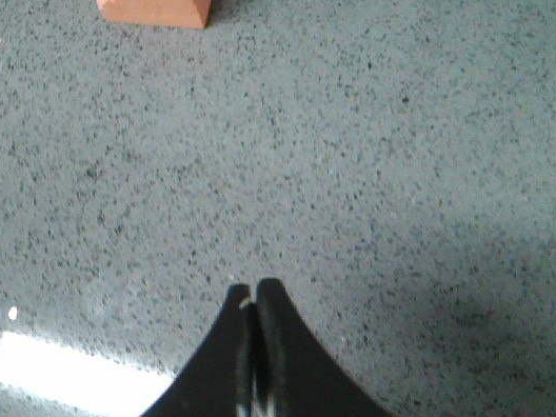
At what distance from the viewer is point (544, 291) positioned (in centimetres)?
24.1

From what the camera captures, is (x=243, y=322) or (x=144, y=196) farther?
(x=144, y=196)

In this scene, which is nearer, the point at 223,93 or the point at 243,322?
the point at 243,322

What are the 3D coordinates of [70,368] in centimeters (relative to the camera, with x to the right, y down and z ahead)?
(-9.9, 7.6, 24.9)

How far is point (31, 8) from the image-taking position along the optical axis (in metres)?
0.303

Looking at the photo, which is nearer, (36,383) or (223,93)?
(36,383)

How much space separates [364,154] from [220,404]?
0.207 metres

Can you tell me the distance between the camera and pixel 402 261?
24.9 centimetres

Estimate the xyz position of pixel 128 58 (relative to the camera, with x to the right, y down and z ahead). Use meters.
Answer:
(-0.085, -0.086, 0.290)

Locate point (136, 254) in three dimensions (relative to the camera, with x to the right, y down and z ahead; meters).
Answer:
(-0.071, 0.023, 0.260)

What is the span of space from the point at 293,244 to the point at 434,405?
0.092 meters

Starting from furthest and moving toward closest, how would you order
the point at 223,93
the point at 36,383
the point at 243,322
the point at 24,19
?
the point at 24,19
the point at 223,93
the point at 36,383
the point at 243,322

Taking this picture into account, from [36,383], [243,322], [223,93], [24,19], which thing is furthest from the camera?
[24,19]

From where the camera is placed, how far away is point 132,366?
24.6 centimetres

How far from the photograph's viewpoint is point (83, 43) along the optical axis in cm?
29.4

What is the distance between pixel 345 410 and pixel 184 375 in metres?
0.025

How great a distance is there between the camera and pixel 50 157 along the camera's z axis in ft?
0.910

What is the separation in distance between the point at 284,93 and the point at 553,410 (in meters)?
0.189

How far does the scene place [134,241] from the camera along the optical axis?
0.262 m

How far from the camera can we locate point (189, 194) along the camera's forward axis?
266 mm

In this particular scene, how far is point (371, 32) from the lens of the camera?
281 millimetres

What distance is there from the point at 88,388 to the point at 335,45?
213mm

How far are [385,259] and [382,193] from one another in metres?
0.033
